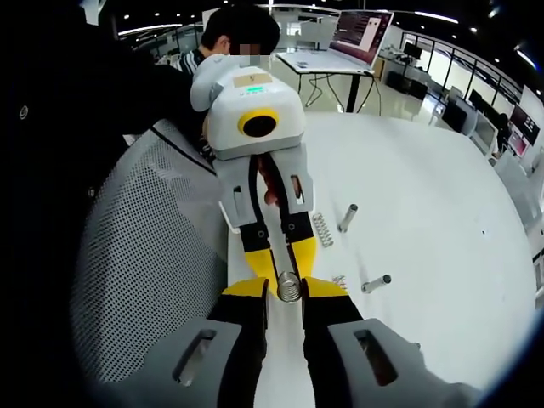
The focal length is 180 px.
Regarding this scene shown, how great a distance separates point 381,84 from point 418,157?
4552 mm

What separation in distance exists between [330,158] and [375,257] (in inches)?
8.73

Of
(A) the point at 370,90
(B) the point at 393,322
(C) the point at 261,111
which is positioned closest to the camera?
(C) the point at 261,111

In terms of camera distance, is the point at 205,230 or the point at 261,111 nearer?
the point at 261,111

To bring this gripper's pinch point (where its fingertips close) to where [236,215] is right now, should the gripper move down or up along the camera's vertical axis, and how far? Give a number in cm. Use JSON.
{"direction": "up", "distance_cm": 5.1}

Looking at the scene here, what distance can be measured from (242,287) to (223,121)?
9.9cm

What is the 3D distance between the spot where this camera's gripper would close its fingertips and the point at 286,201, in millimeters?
66

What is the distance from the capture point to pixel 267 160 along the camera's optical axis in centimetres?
16.1

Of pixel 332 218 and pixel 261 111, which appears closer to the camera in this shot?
pixel 261 111

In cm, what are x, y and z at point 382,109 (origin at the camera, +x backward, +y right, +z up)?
(-232.9, 171.8, 152.4)

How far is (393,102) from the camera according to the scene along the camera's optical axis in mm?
2650

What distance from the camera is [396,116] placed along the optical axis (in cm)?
225.6

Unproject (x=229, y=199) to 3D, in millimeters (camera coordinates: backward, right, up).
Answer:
(-143, -40, 2)

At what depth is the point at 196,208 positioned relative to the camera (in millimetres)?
242

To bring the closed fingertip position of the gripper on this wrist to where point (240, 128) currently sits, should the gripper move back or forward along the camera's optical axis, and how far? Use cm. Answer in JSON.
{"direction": "back", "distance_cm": 2.1}

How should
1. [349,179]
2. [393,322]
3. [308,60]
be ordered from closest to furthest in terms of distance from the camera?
[393,322]
[349,179]
[308,60]

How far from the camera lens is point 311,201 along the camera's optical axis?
0.15 meters

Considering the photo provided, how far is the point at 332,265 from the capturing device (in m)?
0.23

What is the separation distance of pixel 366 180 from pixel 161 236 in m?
0.35

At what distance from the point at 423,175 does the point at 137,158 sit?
549 millimetres

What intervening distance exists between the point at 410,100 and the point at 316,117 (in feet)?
14.95

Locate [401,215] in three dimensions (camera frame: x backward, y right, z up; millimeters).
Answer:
(-272, 223, -25)

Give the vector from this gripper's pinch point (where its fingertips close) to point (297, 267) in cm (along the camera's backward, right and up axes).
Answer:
(-1.4, 1.1, 0.8)

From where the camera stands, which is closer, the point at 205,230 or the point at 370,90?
the point at 205,230

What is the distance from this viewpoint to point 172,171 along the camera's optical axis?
20.6 centimetres

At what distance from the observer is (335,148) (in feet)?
1.27

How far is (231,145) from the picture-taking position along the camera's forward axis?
12.5 centimetres
